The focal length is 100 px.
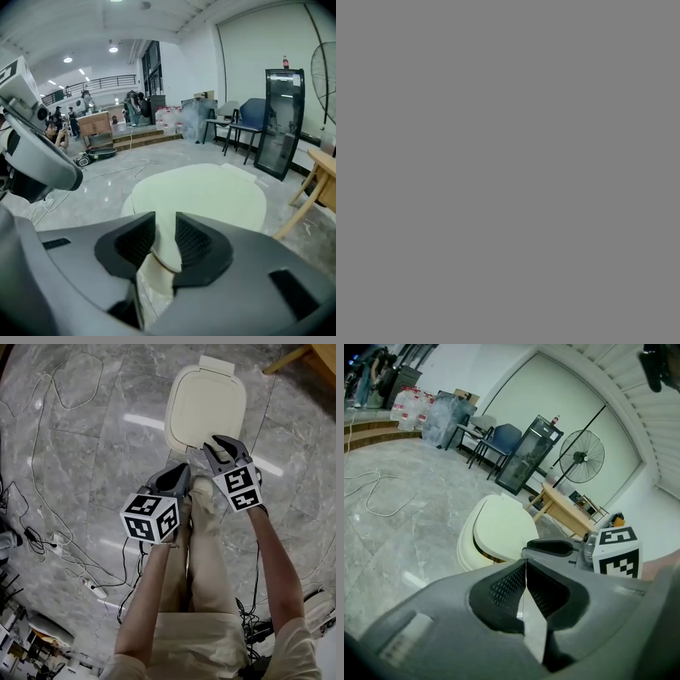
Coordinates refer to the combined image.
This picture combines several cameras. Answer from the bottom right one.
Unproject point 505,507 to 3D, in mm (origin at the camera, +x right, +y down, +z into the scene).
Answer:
(-21, -14, 331)

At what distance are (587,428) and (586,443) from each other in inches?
32.35

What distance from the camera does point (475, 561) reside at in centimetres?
17.0

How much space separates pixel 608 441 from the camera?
1.218 metres

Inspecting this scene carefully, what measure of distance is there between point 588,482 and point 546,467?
41.19 inches

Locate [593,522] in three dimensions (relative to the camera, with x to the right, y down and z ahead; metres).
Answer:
(1.998, 0.279, 1.953)

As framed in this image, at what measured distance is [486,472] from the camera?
151.5 centimetres

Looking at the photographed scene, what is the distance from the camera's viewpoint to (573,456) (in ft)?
3.775

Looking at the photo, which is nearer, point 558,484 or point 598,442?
point 598,442

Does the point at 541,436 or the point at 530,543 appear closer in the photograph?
the point at 530,543

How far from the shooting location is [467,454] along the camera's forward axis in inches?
64.44

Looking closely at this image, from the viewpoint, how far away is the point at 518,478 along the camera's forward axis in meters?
1.323

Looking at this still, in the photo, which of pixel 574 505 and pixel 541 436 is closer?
pixel 541 436

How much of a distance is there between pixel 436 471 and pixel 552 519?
1752mm

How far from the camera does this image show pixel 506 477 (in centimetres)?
134.1

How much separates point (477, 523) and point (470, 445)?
2010 millimetres

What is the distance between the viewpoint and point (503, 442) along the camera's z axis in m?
1.348
